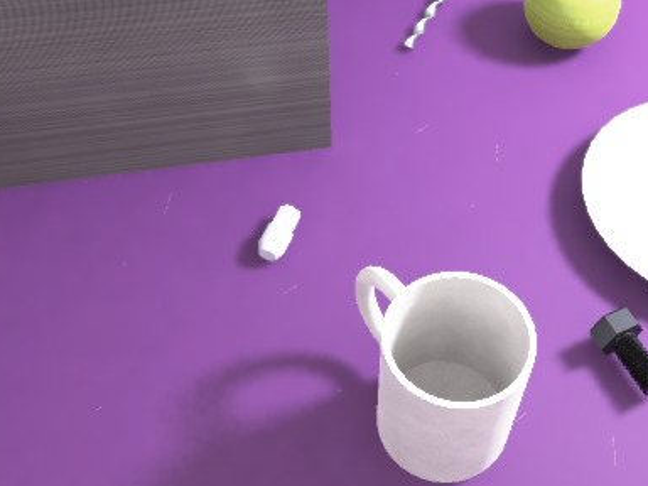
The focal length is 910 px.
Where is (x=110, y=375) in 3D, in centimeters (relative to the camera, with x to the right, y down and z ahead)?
(-11.4, 7.2, 50.3)

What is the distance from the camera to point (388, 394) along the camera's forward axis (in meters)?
0.420

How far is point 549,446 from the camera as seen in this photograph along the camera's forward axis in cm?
47.0

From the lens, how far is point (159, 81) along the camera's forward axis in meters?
0.526

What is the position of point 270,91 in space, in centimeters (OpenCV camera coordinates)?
(-3.1, -9.0, 54.5)

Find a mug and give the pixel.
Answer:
(448, 360)

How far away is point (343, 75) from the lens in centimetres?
63.1

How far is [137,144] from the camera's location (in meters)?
0.565

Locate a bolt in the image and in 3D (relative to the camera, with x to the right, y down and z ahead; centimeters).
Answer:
(628,348), at (16.6, 5.8, 48.2)

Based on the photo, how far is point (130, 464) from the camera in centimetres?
47.3

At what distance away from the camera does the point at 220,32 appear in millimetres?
503

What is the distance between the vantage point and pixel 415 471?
1.506ft
